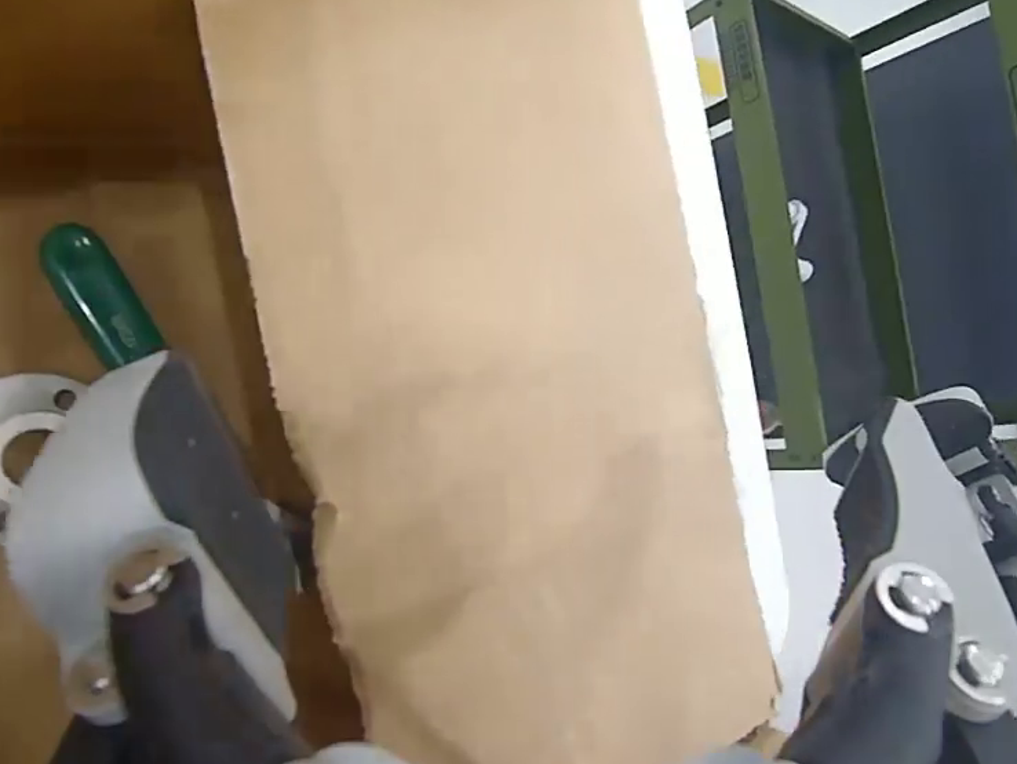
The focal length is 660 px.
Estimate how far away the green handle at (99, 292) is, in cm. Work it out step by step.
Real span ~ 2.2 cm
Edge pixels: (67, 313), (127, 276)
Span in pixels = sqrt((127 - 67)**2 + (313 - 276)**2) = 70 px
Distance from the camera = focal length * real span / span in pixels = 660 * 2.2 / 70 = 20.7 cm
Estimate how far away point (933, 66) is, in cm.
121.6
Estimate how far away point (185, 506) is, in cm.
8.7
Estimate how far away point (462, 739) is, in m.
0.163
